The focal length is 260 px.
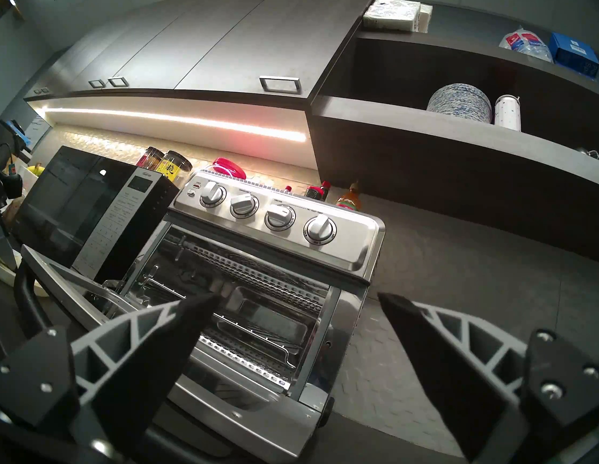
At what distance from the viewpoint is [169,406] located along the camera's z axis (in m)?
0.17

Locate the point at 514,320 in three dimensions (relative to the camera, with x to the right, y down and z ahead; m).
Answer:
(0.559, 0.234, 0.596)

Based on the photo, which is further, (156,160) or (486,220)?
(156,160)

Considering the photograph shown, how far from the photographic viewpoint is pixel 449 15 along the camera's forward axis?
1.28 metres

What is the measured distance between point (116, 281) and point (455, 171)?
29.60 inches

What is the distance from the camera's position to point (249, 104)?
2.256 ft

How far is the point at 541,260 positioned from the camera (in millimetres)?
637

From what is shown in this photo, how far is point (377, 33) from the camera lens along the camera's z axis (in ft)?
2.43

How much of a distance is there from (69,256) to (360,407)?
28.92 inches

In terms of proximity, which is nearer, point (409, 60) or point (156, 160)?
point (409, 60)

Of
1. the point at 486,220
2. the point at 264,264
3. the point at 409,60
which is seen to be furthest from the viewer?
the point at 409,60

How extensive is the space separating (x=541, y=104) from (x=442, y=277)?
0.62m

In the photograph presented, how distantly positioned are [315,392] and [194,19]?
1.42m

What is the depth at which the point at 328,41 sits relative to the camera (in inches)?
26.85

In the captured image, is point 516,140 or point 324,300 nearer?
point 324,300

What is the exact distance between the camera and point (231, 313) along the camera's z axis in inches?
16.14

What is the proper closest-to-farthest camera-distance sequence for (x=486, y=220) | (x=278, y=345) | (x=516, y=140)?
(x=278, y=345)
(x=516, y=140)
(x=486, y=220)

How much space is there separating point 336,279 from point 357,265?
37mm

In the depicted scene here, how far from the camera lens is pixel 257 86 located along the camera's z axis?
25.65 inches

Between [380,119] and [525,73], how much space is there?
497mm

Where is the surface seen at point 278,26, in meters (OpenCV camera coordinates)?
(-0.069, -0.687, 0.788)

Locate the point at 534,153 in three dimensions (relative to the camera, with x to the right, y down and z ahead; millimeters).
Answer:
(489, -162, 460)

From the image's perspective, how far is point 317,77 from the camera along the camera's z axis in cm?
61.3
